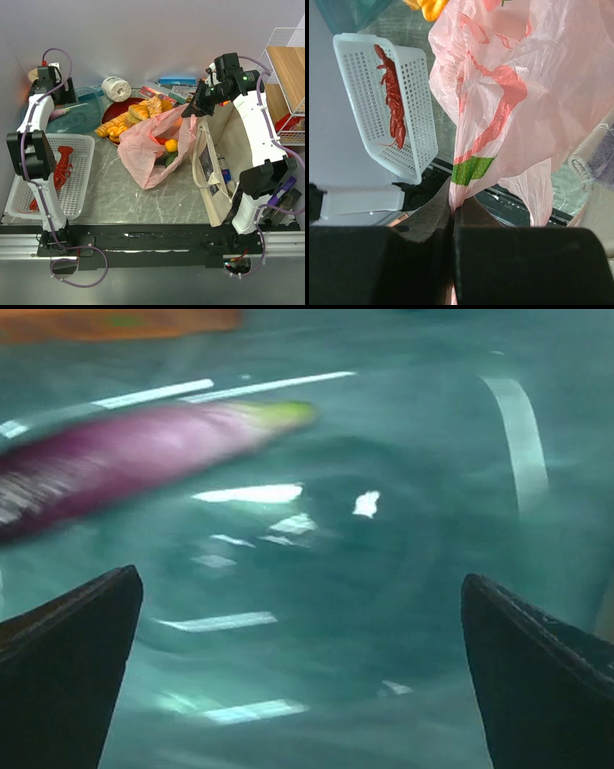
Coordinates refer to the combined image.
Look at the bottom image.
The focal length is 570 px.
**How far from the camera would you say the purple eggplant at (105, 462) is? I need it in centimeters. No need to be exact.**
26cm.

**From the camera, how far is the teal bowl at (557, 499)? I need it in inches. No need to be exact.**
11in.

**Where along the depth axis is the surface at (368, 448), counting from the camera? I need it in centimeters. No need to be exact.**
29cm.

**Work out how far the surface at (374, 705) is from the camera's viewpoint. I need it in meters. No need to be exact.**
0.30m.

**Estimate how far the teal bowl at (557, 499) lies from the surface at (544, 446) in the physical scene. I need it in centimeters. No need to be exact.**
3cm.

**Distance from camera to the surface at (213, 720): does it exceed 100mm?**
Yes.

